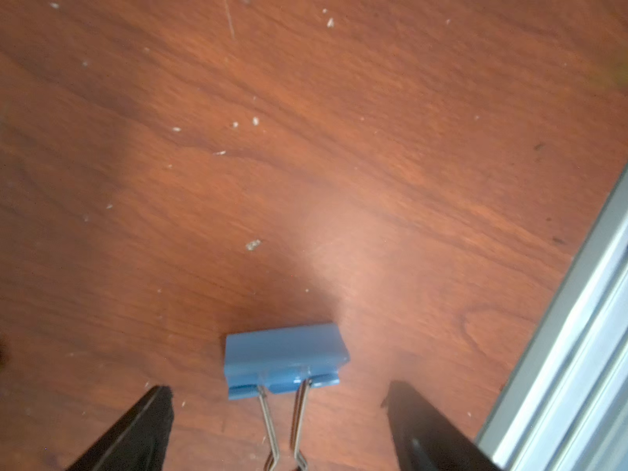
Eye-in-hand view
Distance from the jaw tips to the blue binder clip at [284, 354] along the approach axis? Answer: Approx. 20mm.
